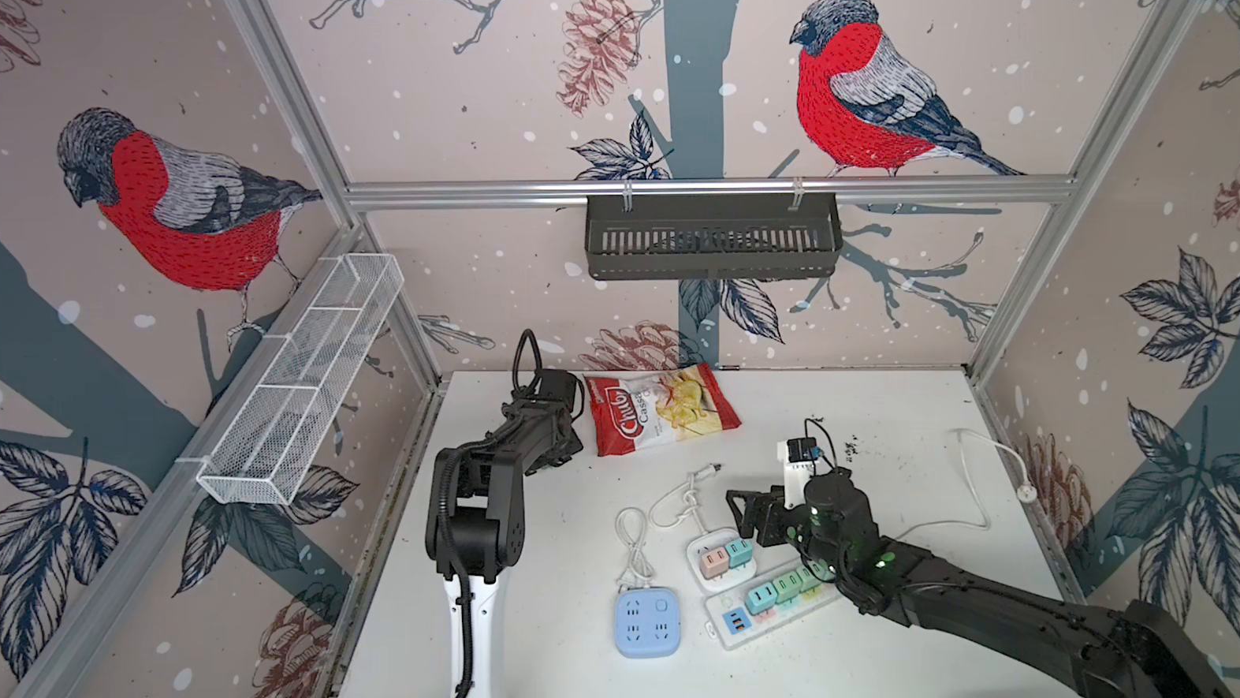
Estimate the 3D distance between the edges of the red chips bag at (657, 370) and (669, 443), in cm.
16.0
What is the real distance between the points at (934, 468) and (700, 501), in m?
0.44
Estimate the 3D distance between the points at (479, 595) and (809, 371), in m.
0.87
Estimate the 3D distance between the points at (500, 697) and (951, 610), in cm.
50.6
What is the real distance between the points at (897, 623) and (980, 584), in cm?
10.4
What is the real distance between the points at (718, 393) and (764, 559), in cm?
37.2
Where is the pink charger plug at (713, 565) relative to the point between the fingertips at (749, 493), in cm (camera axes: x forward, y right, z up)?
2.8, -5.1, -11.3
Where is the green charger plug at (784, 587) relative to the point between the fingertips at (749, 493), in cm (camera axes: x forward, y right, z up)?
0.2, 5.3, -14.0
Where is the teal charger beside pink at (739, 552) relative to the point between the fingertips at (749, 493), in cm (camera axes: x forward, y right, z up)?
3.9, -1.1, -9.6
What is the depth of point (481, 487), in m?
0.66
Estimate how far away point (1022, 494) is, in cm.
102.5
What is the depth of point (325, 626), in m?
0.92
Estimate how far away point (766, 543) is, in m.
0.75
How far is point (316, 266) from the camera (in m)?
0.89
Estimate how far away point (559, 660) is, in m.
0.87
